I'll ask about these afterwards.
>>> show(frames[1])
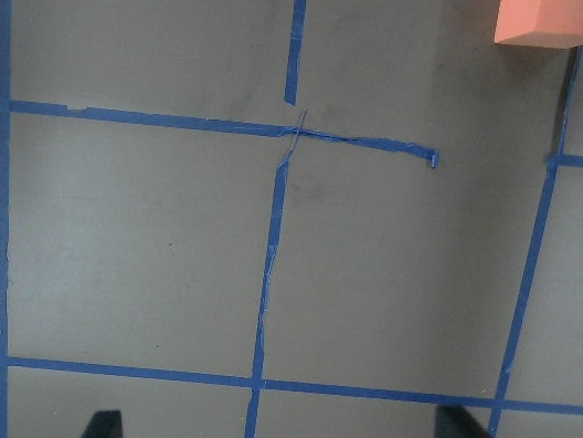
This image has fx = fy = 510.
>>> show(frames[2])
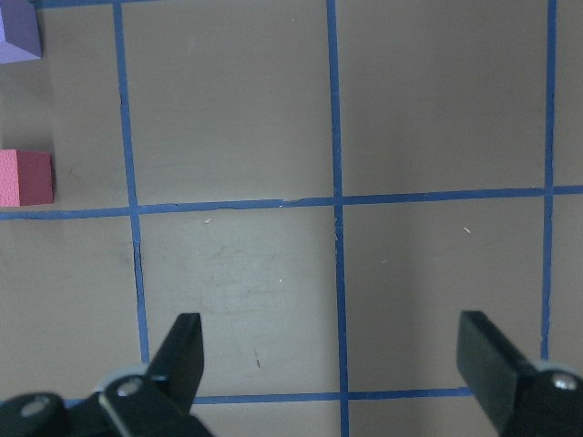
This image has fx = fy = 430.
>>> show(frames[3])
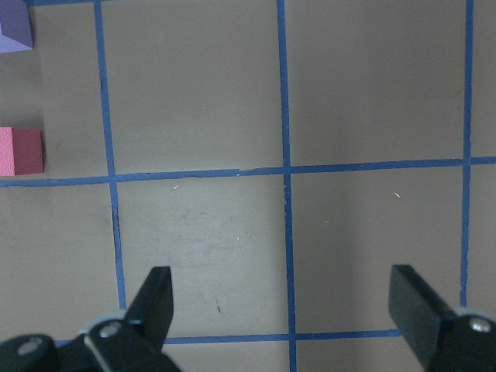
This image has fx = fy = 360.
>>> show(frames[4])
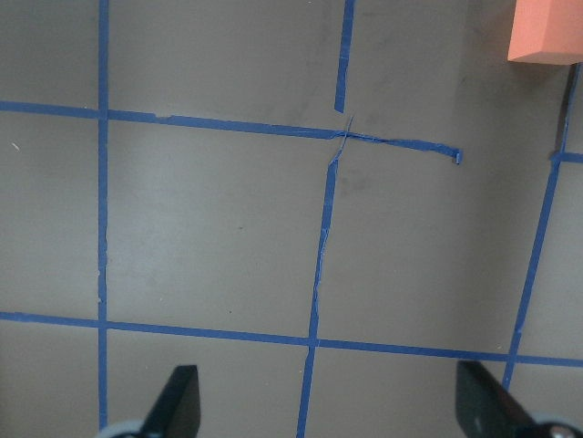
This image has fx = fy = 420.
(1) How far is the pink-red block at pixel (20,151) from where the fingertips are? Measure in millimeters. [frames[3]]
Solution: about 436 mm
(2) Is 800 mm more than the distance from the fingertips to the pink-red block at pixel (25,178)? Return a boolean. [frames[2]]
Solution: true
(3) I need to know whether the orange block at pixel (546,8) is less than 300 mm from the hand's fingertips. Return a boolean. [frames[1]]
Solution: false
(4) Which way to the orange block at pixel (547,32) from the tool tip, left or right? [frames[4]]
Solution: right
